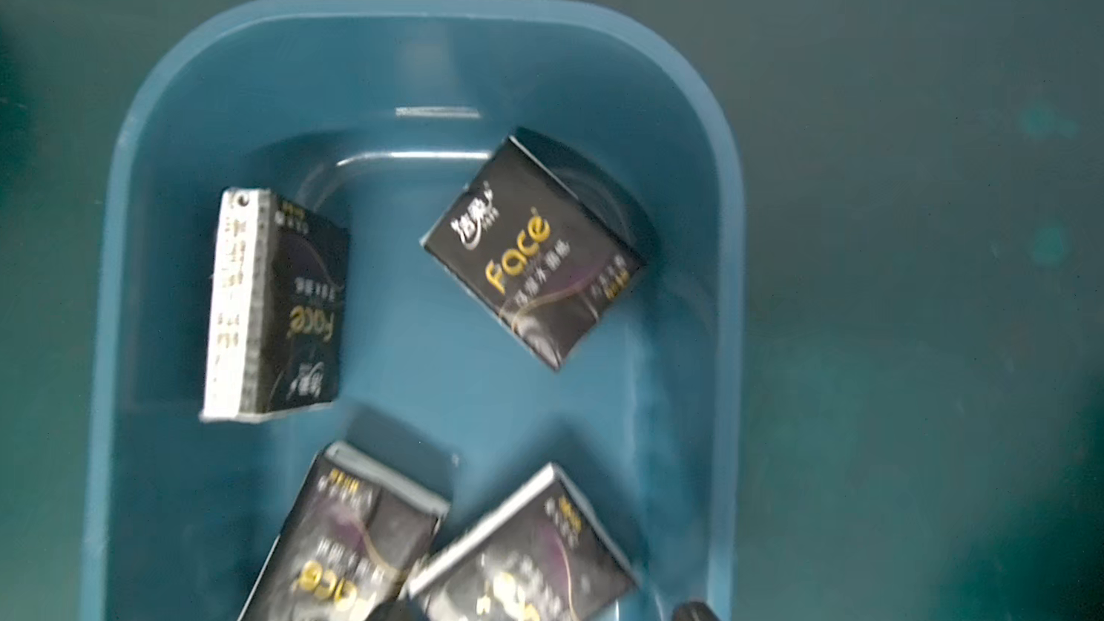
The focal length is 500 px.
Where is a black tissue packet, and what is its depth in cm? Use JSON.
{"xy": [520, 242], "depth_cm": 17.0}
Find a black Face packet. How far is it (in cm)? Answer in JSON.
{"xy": [361, 526], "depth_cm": 17.2}
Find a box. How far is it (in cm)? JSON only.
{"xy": [283, 251], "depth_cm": 15.9}
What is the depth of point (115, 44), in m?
0.208
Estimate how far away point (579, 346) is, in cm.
19.1
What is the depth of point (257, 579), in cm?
18.7
